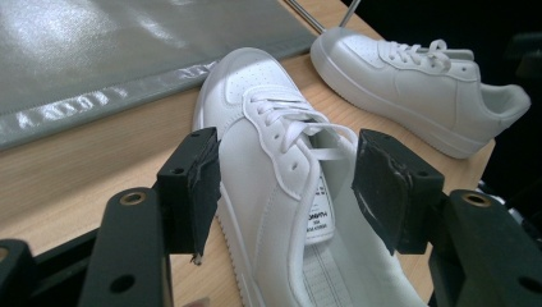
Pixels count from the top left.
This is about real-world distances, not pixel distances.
The Euclidean distance from the point at (308, 147) to the point at (120, 129) measures 6.3 inches.
The estimated depth of the point at (178, 168) from the camera is 3.1 inches.
From the lens, the point at (178, 196) is about 3.0 inches away.
The range from the camera to the point at (95, 59) is 10.1 inches.
The point at (99, 79) has a depth from the camera of 9.7 inches.
The distance from the camera to the point at (308, 147) comes out to 6.9 inches.
